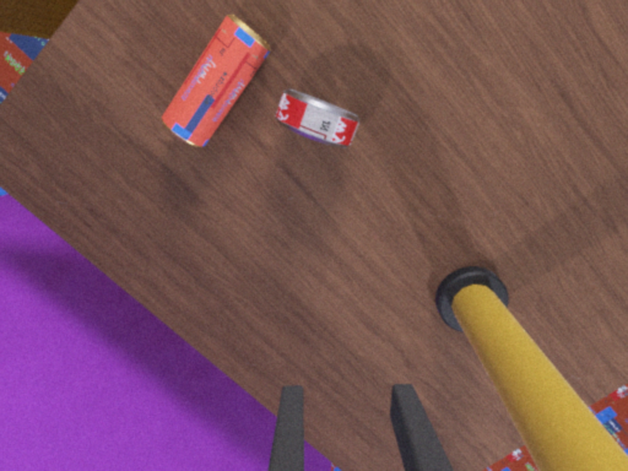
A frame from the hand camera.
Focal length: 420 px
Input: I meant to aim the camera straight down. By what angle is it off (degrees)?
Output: 20 deg
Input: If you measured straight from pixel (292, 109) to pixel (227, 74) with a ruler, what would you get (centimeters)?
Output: 7.8 cm
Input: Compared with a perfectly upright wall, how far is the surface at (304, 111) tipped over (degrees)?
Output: 69 deg
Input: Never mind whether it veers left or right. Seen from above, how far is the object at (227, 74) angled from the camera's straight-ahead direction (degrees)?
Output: 35 deg
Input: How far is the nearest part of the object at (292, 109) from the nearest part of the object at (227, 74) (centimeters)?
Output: 3.7 cm
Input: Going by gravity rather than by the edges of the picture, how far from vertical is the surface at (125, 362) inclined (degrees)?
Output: 0 deg
